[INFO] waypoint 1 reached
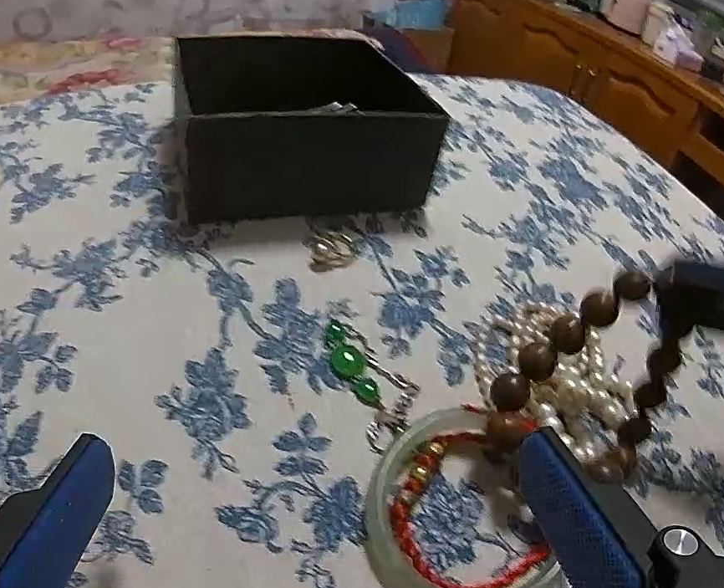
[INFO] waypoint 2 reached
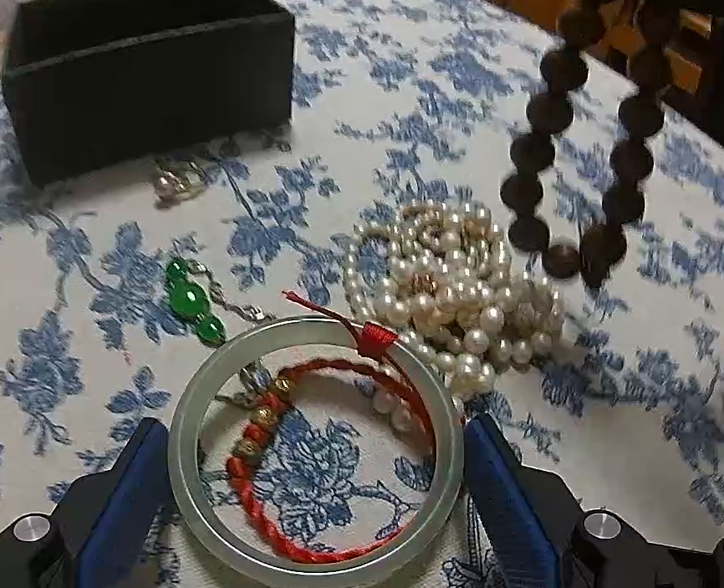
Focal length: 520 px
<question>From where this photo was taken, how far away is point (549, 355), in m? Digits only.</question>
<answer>0.165</answer>
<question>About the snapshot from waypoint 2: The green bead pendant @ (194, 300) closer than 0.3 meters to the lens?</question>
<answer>Yes.</answer>
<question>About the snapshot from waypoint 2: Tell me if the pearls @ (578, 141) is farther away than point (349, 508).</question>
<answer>Yes.</answer>
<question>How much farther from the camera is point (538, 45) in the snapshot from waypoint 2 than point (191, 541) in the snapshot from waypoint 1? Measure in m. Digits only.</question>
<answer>0.245</answer>
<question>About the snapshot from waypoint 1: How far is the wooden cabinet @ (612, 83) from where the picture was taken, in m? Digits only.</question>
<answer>1.296</answer>
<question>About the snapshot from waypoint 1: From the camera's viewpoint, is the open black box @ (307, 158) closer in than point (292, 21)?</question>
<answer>Yes.</answer>
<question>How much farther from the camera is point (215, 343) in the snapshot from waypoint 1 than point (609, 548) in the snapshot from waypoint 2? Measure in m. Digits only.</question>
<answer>0.118</answer>
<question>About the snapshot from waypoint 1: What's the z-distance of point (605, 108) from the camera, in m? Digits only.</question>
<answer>1.342</answer>
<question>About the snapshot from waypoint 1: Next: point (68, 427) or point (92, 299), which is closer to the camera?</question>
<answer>point (68, 427)</answer>
